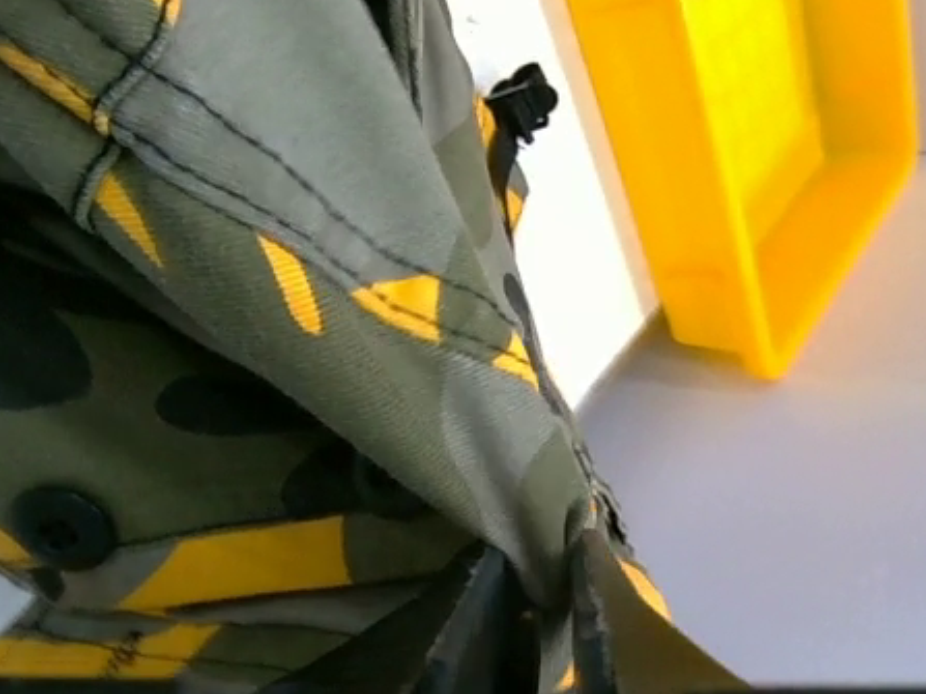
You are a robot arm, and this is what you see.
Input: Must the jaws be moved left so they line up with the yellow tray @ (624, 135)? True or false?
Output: false
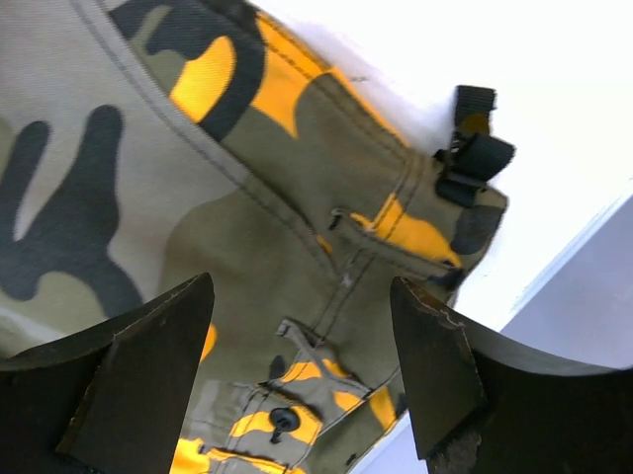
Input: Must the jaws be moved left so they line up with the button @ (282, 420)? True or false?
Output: true
